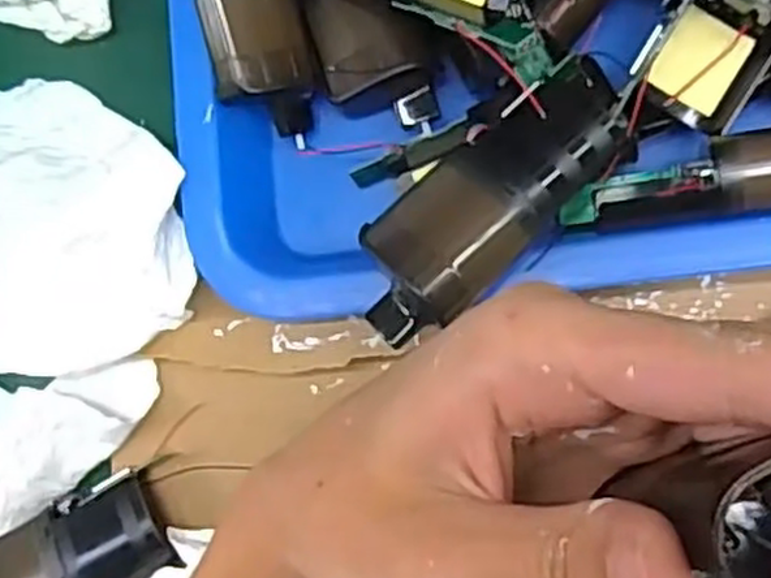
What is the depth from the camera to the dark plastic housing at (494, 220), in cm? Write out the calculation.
Edge pixels: (367, 319), (619, 95)
Real span across the view ≈ 9.7 cm
Span in pixels = sqrt((619 - 367)^2 + (319 - 95)^2) = 337 px
Focal length ≈ 930 px
Depth = focal length * real span / span in pixels = 930 * 9.7 / 337 = 26.8 cm
